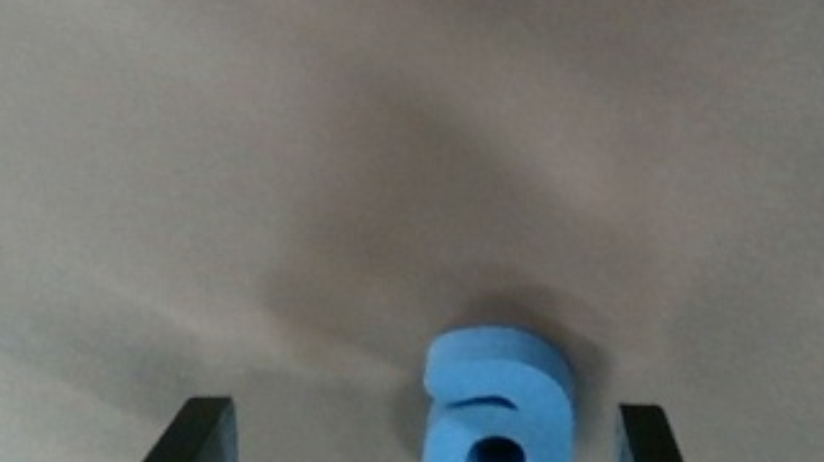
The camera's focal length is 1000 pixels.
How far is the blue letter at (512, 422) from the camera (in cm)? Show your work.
Real size: about 2.3 cm
Edge pixels: (428, 420), (577, 425)
Size in pixels = sqrt((577 - 428)^2 + (425 - 420)^2) = 149 px
Depth = focal length * real size / size in pixels = 1000 * 2.3 / 149 = 15.4 cm
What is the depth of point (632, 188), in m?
0.147
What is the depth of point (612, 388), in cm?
16.3
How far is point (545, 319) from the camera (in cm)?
15.8
